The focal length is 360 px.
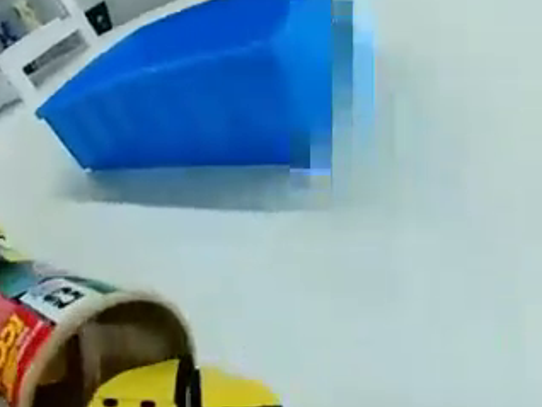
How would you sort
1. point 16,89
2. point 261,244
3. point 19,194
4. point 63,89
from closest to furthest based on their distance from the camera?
point 261,244 → point 63,89 → point 19,194 → point 16,89

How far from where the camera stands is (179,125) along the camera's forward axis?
0.209 metres

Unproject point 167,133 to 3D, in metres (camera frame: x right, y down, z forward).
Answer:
(-0.065, -0.045, 0.219)

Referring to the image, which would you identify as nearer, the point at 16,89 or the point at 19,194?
the point at 19,194

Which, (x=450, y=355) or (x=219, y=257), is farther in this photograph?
(x=219, y=257)

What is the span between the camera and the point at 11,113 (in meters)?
0.834

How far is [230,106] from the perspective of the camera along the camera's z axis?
18.5cm

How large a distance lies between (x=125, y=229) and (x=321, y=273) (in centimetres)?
13.2

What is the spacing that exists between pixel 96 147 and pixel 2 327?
0.207 m

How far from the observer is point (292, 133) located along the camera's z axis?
188 mm

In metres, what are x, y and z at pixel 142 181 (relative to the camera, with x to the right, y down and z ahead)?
(-0.093, -0.016, 0.250)

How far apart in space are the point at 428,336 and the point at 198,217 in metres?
0.137

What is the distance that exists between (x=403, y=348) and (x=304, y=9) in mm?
163

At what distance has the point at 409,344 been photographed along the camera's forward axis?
0.113 meters

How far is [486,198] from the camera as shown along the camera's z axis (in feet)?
0.466

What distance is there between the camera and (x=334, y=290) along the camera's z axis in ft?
0.459

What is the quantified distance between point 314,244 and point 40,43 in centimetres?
117.2

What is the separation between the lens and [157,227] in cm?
20.5

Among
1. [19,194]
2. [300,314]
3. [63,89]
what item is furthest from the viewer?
[19,194]

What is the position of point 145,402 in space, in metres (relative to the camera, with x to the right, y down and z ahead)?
(-0.030, 0.053, 0.080)

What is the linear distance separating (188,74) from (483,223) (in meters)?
0.158

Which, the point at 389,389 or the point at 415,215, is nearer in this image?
the point at 389,389

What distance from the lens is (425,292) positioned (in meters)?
0.125
